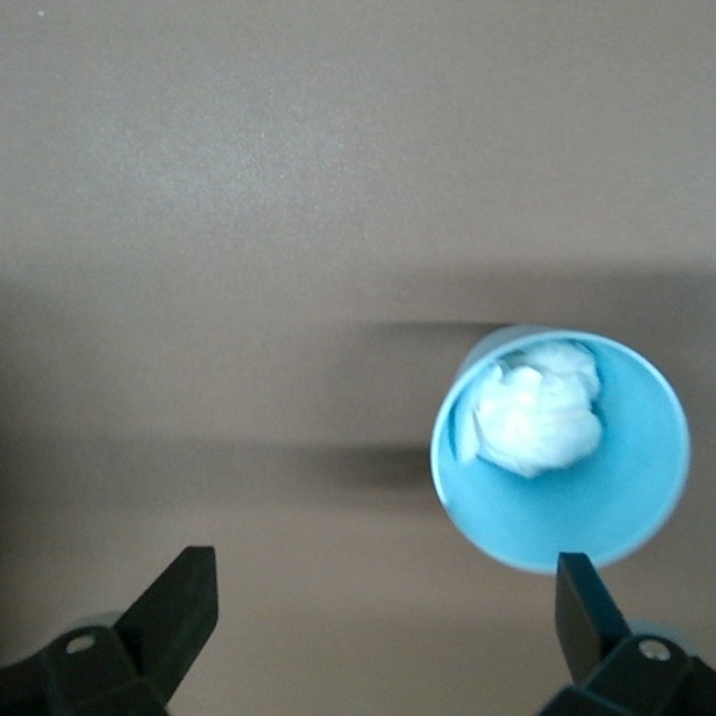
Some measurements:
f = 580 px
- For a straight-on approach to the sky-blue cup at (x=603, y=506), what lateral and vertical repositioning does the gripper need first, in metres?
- 0.074 meters to the right, 0.009 meters up.
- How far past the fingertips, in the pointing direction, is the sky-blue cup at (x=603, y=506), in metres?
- 0.041 meters.
